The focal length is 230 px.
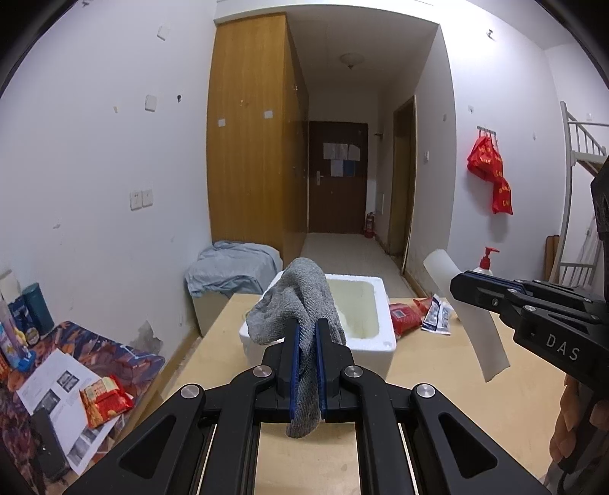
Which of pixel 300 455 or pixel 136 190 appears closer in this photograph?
pixel 300 455

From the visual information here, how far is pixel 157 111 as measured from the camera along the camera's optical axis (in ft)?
2.876

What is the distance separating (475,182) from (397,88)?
6.209ft

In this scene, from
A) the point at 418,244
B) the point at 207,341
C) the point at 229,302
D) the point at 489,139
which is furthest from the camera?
the point at 418,244

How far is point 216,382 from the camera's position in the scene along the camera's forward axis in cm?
35.4

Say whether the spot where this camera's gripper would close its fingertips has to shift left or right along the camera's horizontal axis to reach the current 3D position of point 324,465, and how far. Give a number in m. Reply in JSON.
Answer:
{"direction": "right", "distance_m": 0.024}

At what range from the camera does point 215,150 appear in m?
1.516

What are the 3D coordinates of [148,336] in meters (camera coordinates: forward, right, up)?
(0.997, -0.833, -0.379)

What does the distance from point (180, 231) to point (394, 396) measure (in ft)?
4.987

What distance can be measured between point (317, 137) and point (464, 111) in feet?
9.527

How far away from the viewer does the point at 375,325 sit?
0.282 meters

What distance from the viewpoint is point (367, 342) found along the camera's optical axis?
0.231 metres

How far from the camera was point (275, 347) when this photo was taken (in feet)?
0.331

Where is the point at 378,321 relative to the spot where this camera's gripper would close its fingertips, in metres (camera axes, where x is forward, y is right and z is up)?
(0.137, 0.087, -0.033)

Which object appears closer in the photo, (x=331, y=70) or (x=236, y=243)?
(x=236, y=243)

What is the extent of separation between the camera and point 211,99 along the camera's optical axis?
1361 millimetres

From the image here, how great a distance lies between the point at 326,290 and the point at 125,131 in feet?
3.901

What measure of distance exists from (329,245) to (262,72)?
2.655m

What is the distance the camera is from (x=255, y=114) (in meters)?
1.403

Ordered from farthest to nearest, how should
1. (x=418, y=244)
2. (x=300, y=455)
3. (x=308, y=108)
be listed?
(x=308, y=108) > (x=418, y=244) > (x=300, y=455)

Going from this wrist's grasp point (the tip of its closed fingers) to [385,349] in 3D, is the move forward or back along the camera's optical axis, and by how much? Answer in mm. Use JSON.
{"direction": "forward", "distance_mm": 90}

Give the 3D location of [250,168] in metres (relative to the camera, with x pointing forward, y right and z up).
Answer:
(1.559, -0.402, 0.695)

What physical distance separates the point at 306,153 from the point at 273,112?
220.8 cm

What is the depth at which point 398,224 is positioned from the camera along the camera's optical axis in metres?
2.959

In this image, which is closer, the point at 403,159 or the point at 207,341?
the point at 207,341

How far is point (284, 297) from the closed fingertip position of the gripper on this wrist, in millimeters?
21

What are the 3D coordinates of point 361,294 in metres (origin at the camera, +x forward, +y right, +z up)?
(0.373, 0.090, -0.048)
